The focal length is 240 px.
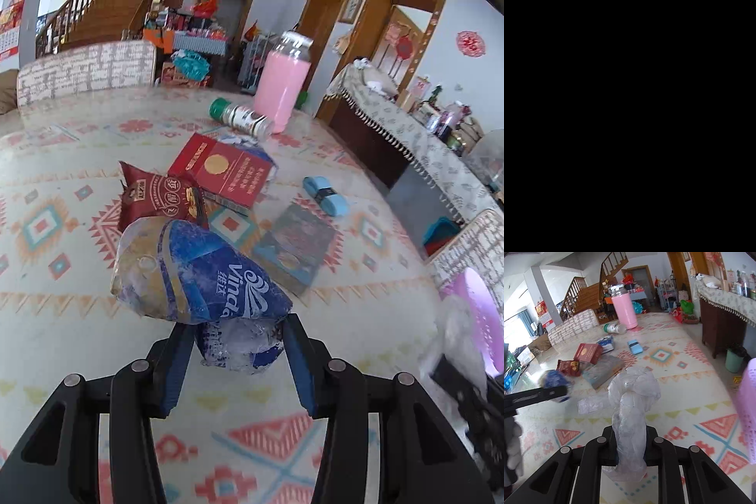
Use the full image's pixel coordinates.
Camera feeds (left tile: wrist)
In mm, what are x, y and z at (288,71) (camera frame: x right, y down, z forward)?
(60, -279, 287)

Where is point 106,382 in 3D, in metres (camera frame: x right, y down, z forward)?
(-0.055, 0.050, 0.068)

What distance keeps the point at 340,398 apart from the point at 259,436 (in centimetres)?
9.7

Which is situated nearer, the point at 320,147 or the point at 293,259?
the point at 293,259

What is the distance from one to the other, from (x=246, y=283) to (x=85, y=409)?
0.276ft

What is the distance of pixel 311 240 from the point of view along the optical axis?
0.212 metres

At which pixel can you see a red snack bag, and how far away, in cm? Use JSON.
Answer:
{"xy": [159, 198], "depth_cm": 16.9}

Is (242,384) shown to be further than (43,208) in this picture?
No

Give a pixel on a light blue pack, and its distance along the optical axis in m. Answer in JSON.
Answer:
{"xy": [326, 190], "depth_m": 0.277}

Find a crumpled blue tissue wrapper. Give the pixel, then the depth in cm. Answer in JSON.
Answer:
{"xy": [202, 280], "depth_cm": 9.5}

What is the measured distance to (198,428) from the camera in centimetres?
11.3

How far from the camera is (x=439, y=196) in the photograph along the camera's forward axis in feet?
2.584

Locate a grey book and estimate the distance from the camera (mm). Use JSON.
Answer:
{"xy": [294, 248], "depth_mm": 199}

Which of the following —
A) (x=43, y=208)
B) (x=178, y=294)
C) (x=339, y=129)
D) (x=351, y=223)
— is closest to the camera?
(x=178, y=294)

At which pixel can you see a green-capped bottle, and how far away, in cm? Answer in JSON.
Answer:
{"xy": [241, 116], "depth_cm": 32.6}

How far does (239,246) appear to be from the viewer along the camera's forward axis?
8.18 inches

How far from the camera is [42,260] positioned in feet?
0.461

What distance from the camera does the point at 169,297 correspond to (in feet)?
0.287

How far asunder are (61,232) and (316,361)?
21.9 centimetres

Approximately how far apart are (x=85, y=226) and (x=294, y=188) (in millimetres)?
237

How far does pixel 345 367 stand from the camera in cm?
7.4

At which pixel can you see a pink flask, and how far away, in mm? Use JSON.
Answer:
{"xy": [283, 90], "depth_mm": 314}

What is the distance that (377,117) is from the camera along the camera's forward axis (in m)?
1.055
